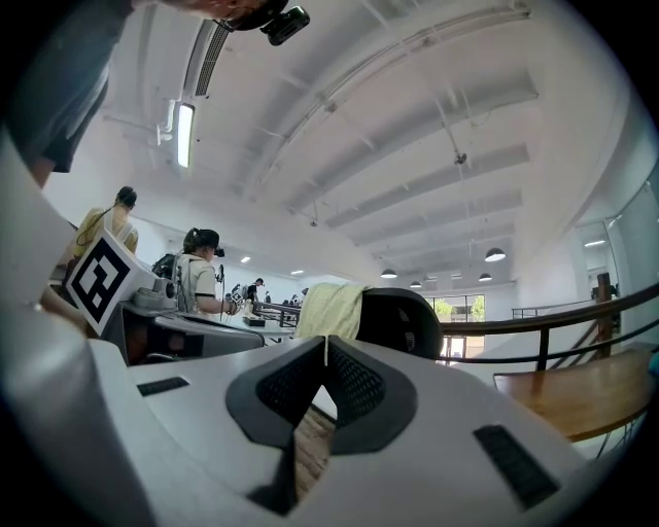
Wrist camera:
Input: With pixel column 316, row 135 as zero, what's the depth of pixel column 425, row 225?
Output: Around 161 centimeters, I think.
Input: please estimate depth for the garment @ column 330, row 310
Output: The garment @ column 330, row 310 sits about 21 centimeters away.
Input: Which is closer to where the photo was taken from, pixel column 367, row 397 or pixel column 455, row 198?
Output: Going with pixel column 367, row 397.
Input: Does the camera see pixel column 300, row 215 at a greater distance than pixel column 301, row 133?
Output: Yes.
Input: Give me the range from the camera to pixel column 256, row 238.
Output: The depth is 374 centimeters.
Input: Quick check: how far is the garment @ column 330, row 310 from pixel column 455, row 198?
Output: roughly 401 centimeters
